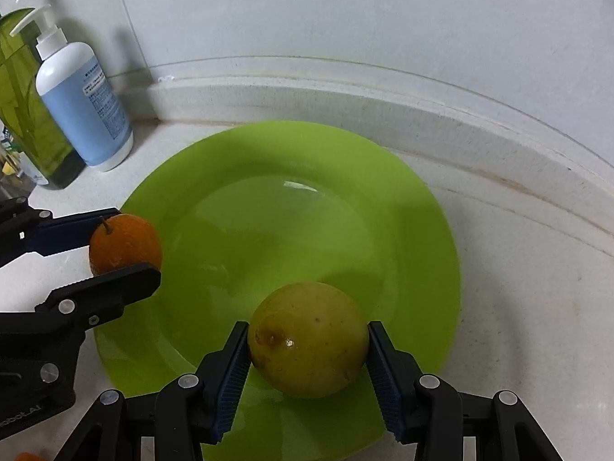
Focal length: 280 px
what's the camera-frame offset from the green plate at pixel (257, 209) to the yellow-green round fruit at pixel (307, 332) (left/right, up/down, forward/back)? Measure in centimetres. 3.2 centimeters to the right, 5.4 centimeters down, 8.5 centimeters back.
Can you tell me if the yellow-green round fruit at pixel (307, 332) is narrow enough for a gripper that opens to 8 centimeters? Yep.
